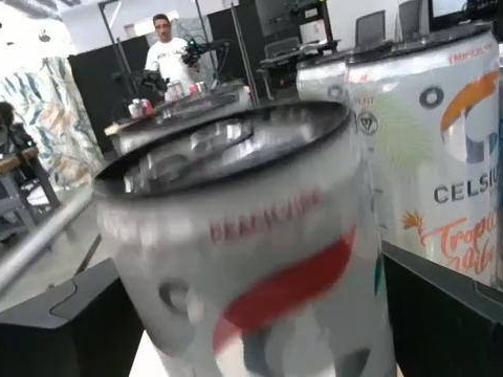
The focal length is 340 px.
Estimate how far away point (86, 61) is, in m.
3.92
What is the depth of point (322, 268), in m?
0.06
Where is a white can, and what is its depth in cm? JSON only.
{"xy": [243, 242], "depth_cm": 5.6}
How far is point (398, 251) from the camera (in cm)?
9.1
